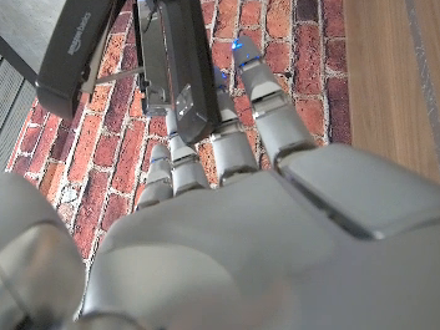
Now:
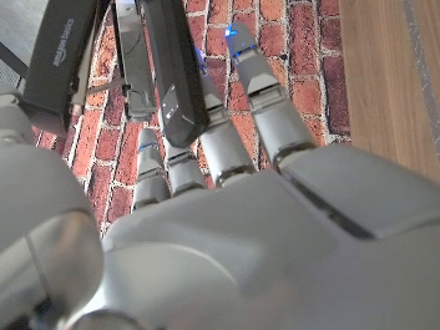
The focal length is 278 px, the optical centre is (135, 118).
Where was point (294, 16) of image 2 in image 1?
[300, 35]
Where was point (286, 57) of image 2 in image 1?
[290, 75]
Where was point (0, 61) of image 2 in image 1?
[5, 61]
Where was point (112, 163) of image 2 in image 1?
[110, 170]
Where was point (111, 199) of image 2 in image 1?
[106, 206]
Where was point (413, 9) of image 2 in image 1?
[420, 33]
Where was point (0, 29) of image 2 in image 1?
[7, 30]
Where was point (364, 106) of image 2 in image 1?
[367, 128]
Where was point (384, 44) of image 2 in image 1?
[390, 67]
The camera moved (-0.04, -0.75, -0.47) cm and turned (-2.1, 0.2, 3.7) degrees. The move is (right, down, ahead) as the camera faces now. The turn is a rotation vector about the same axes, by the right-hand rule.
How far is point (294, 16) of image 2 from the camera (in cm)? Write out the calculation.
In image 1: (300, 35)
Lens distortion: small, but non-square pixels can throw off triangulation
Depth by eye ≈ 72.3 cm
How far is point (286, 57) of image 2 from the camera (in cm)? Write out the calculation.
In image 1: (290, 75)
Lens distortion: small, but non-square pixels can throw off triangulation
Depth by eye ≈ 69.0 cm
